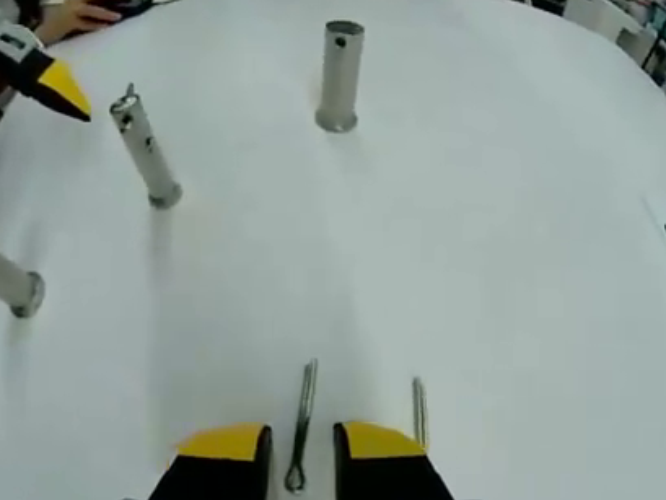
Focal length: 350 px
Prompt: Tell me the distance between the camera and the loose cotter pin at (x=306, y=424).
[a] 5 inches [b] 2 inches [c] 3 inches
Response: [a] 5 inches

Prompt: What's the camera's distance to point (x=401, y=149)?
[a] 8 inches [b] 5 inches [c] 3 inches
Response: [a] 8 inches

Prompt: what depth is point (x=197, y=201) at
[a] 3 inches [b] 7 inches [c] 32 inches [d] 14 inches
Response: [b] 7 inches

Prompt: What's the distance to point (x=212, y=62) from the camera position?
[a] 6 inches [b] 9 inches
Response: [b] 9 inches

